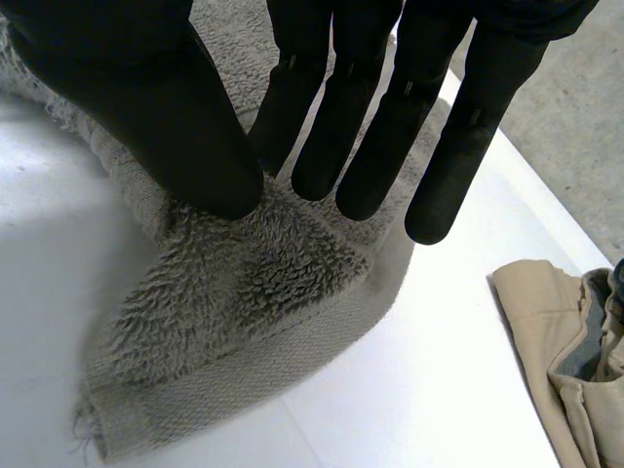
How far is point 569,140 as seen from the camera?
501 mm

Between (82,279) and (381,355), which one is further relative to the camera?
(381,355)

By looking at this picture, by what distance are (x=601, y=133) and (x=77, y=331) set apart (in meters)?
0.59

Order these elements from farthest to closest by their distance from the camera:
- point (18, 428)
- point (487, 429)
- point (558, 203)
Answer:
point (558, 203)
point (487, 429)
point (18, 428)

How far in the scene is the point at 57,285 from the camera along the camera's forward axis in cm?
11.6

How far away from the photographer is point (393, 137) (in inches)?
4.97

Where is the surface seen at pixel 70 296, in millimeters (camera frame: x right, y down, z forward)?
(-73, 20, 116)

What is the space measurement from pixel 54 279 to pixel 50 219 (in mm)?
21

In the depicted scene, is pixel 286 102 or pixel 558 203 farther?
pixel 558 203

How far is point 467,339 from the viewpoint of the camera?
0.631 feet

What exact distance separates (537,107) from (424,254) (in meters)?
0.42

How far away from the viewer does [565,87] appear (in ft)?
1.60

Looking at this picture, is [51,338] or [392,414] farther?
[392,414]

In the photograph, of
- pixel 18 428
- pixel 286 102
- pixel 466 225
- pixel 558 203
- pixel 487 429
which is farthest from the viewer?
pixel 558 203

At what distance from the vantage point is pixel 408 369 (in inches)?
6.37

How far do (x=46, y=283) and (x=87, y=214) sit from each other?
0.03 meters

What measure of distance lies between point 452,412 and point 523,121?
491 millimetres

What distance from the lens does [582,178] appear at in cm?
50.4

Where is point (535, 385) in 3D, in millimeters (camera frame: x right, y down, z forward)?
(115, 79, 193)

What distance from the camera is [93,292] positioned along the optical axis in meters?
0.12

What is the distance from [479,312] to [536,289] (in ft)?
0.14

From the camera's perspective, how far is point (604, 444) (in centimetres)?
17.3

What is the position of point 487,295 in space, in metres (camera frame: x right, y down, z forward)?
(0.106, 0.039, 0.227)
